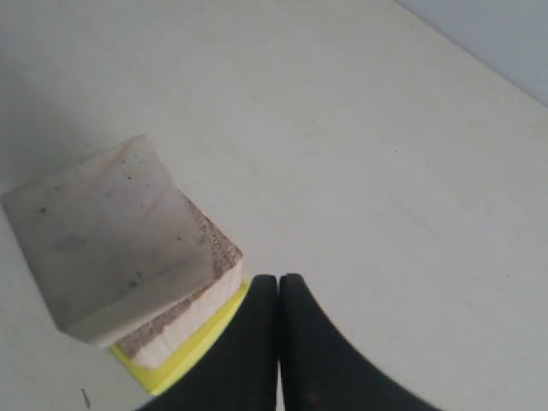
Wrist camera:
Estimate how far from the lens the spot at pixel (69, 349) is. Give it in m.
0.304
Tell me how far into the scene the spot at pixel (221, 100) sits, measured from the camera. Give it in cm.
41.2
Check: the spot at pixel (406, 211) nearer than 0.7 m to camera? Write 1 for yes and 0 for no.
1
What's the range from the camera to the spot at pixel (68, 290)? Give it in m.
0.099
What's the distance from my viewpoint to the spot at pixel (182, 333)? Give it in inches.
6.4
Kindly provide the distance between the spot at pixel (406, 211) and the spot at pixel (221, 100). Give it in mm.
203
